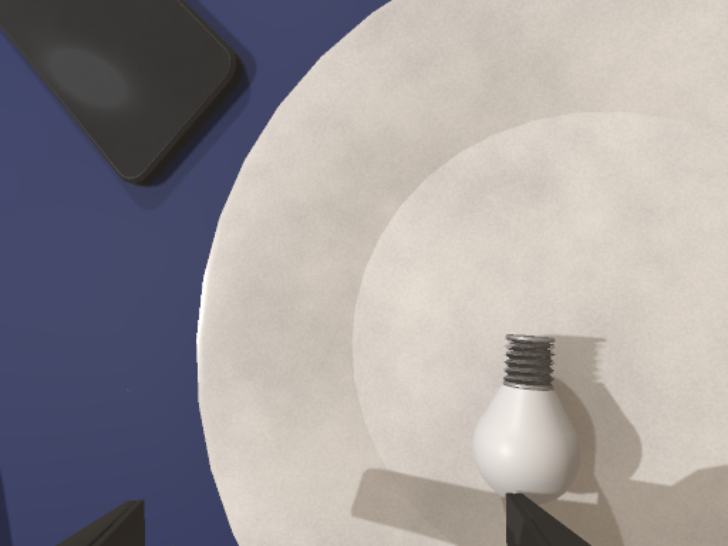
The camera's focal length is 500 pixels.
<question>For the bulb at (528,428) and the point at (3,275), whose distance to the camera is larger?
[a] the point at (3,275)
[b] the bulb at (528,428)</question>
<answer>a</answer>
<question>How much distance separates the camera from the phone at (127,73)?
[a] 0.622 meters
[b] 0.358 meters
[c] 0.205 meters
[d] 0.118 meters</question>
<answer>c</answer>
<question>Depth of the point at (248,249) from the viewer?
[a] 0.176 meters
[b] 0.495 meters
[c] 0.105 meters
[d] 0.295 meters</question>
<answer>a</answer>
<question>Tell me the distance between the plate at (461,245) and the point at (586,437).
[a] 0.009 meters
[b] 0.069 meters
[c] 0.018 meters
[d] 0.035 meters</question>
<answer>b</answer>
